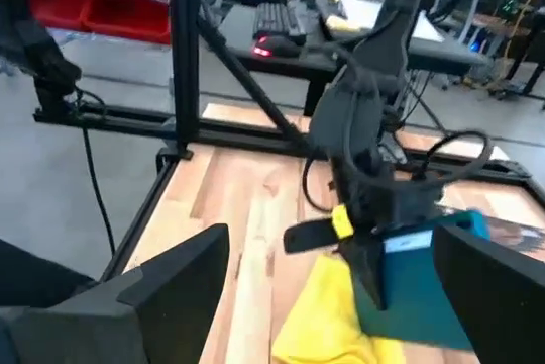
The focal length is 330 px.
<question>Do you know how far the fingertips are from the yellow cloth seen at (321, 338), in inches? Just the number.</question>
<answer>12.2</answer>
